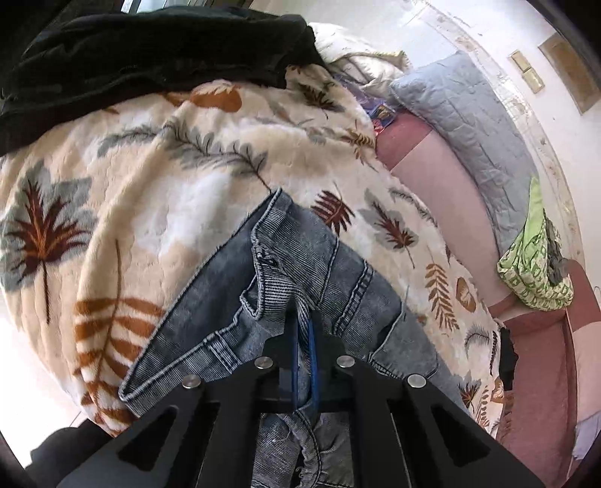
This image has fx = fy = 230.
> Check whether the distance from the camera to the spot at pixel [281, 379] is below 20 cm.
Yes.
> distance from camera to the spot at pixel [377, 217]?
Approx. 37.6 cm.
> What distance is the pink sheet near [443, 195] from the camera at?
Approx. 54.7 cm.
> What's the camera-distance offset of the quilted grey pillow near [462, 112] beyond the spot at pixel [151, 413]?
Approx. 35.8 cm.
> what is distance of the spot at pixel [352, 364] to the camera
Approx. 7.6 cm.
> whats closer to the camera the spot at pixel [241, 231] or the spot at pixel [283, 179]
The spot at pixel [241, 231].
